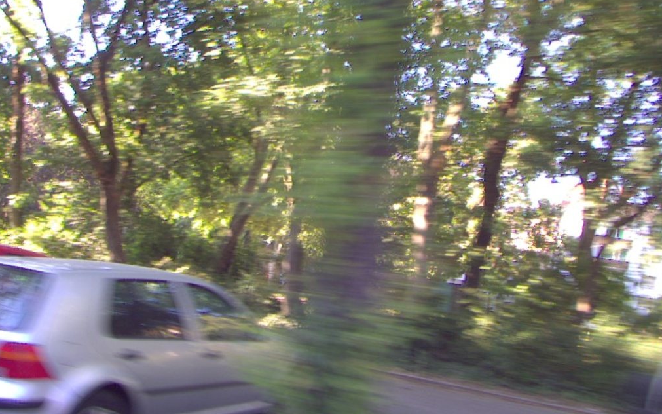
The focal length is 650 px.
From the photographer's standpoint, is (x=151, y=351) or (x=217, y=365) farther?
(x=217, y=365)

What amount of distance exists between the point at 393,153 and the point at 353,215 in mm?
383

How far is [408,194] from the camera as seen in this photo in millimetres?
2507

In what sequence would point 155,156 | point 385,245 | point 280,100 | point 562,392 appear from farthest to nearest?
1. point 155,156
2. point 562,392
3. point 385,245
4. point 280,100

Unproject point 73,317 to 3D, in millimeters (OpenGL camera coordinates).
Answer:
(-1669, -680, -4022)

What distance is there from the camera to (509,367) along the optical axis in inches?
386

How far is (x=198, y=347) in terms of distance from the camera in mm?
4979

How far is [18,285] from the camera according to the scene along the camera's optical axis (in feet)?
13.1

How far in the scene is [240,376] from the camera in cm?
542

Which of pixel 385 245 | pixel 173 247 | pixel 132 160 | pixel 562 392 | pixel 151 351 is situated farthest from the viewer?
pixel 173 247

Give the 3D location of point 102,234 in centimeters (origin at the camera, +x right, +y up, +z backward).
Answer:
(-626, -71, -1734)

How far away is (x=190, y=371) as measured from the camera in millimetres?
4882

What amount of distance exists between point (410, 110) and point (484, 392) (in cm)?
784

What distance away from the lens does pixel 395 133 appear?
284 centimetres

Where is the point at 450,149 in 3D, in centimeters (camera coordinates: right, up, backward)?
(43, 19, -241)

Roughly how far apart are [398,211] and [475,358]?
8550 mm

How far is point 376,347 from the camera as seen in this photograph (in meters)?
2.39

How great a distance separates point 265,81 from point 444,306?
12543 mm

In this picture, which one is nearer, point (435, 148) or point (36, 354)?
point (435, 148)

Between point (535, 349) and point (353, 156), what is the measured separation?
328 inches

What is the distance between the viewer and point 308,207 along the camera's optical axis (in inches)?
109

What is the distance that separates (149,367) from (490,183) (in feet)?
37.2

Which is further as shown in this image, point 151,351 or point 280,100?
point 151,351
